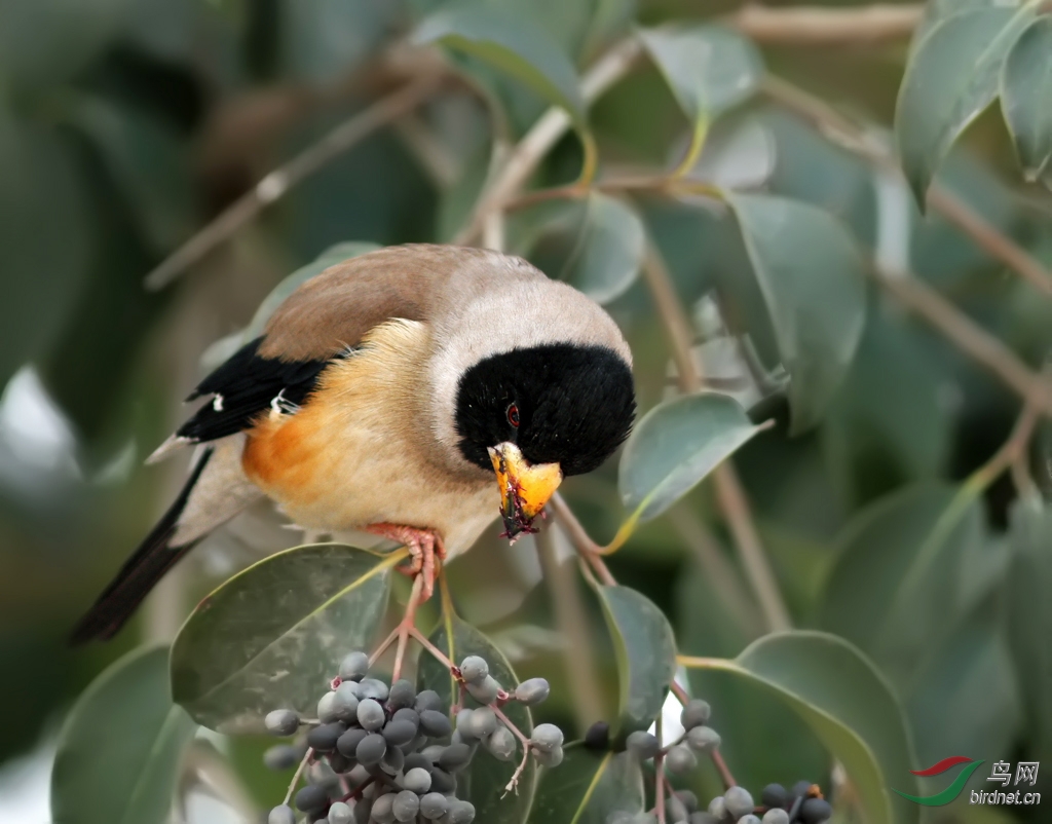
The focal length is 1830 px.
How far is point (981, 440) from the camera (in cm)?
63.8
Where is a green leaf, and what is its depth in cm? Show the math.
Location: (805, 295)
Edges: (783, 198), (819, 419)
Size in the image = √((819 − 783)² + (419 − 198)²) = 224 px
Actual size ≈ 5.9 cm
Depth = focal length × actual size / size in the image = 1830 × 5.9 / 224 = 48.2 cm
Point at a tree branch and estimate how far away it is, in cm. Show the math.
Location: (721, 472)
Edges: (649, 251), (779, 630)
Size in the image = √((779 − 649)² + (630 − 251)²) = 401 px
Actual size ≈ 11.7 cm
Depth = focal length × actual size / size in the image = 1830 × 11.7 / 401 = 53.4 cm
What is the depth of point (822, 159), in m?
0.652
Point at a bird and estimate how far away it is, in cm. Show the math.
Location: (399, 413)
Edges: (71, 636), (617, 329)
Size in the image = √((617 − 71)² + (636 − 329)²) = 626 px
Actual size ≈ 16.2 cm
Depth = focal length × actual size / size in the image = 1830 × 16.2 / 626 = 47.4 cm
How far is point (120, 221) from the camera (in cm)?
63.6
